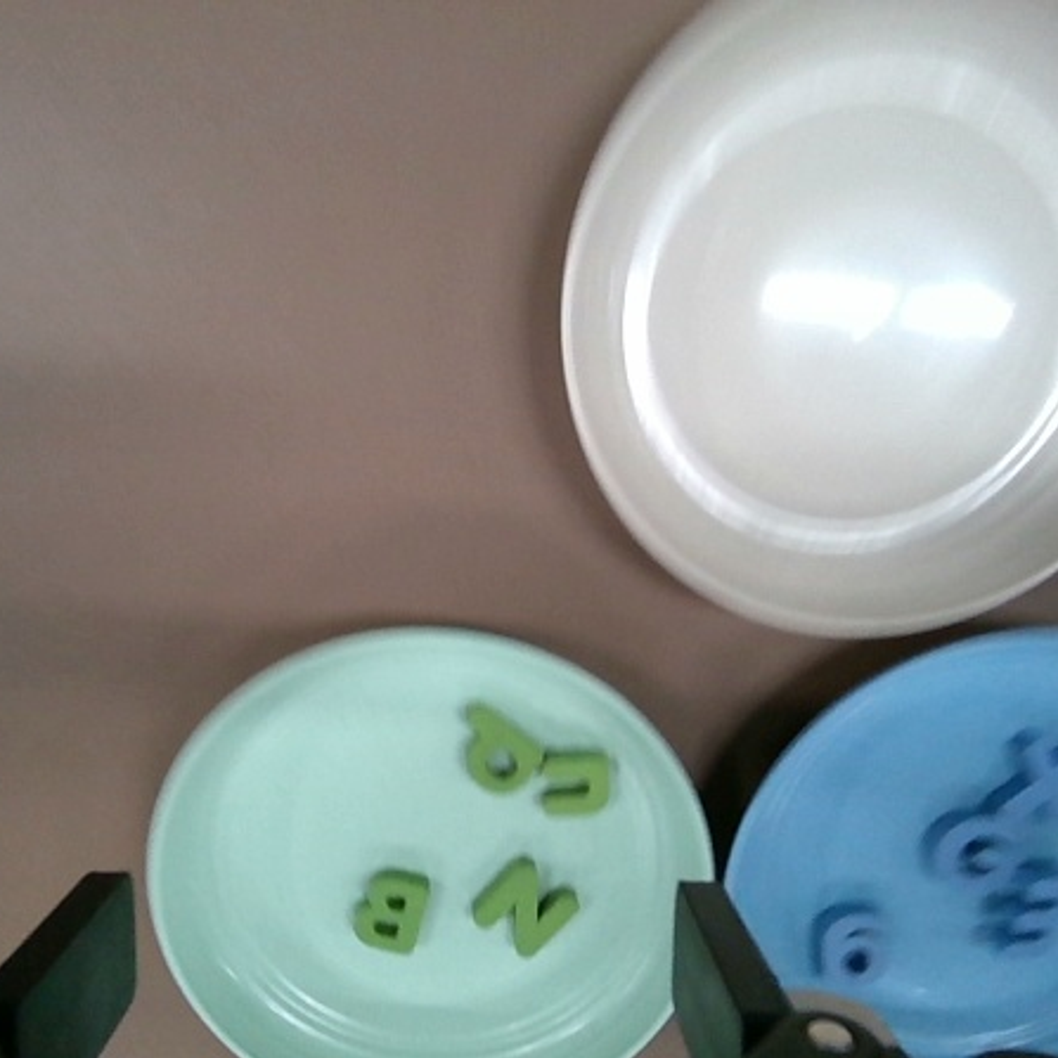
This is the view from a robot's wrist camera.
What's the grasp width for the small green letter at (386, 921)? -> 0.9 in
If I'm looking through this camera, how far away is the small green letter at (386, 921)? -> 13.7 in
Find the depth of the green plate. -> 13.2 in
